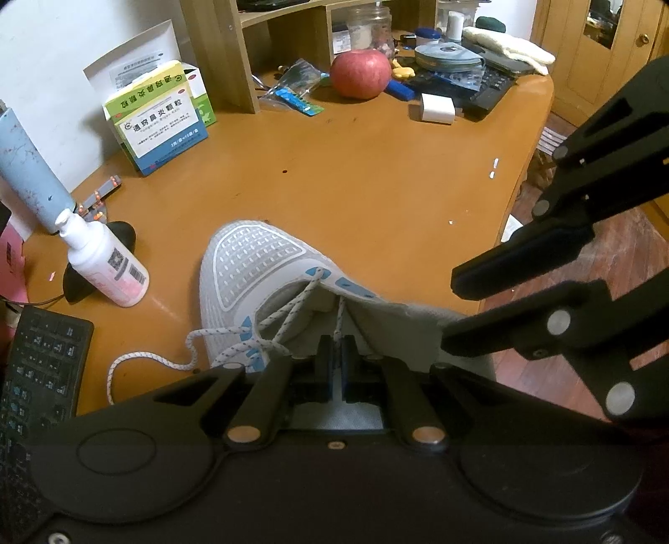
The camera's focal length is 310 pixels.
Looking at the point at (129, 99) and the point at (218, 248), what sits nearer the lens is the point at (218, 248).
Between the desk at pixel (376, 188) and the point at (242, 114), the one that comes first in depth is the desk at pixel (376, 188).
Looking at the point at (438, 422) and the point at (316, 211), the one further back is the point at (316, 211).
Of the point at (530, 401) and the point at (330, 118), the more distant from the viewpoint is the point at (330, 118).
